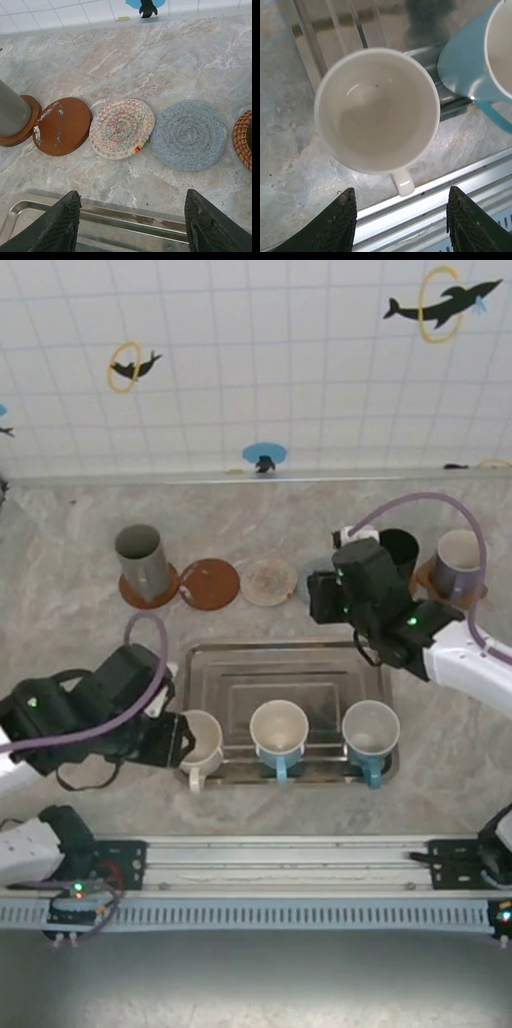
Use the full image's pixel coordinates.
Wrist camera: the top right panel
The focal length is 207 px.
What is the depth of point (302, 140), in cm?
21.9
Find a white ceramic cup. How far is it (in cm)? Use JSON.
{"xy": [376, 110], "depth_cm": 23.1}
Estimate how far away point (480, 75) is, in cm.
15.9
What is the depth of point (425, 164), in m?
0.260
